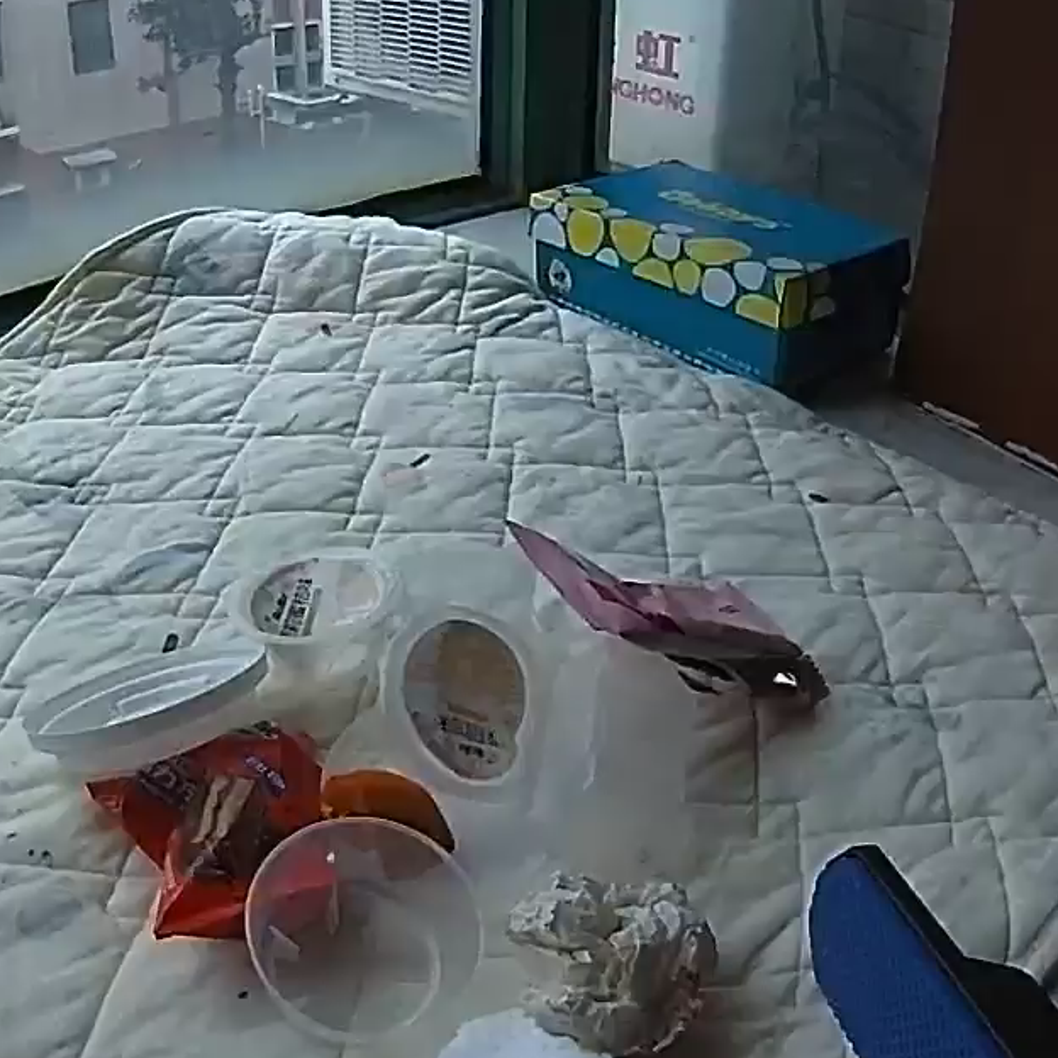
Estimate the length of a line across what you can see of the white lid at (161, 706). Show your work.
True size ≈ 8.3 cm
Opposite edges: (35, 744), (263, 677)
Size in pixels = √((263 - 35)² + (744 - 677)²) = 238 px
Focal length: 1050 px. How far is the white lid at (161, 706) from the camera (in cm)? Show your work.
Depth = focal length · true size / size in pixels = 1050 · 8.3 / 238 = 36.6 cm
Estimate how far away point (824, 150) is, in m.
1.116
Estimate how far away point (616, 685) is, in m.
0.345
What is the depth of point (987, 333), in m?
0.537
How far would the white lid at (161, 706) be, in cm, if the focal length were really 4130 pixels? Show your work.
Depth = focal length · true size / size in pixels = 4130 · 8.3 / 238 = 144.0 cm
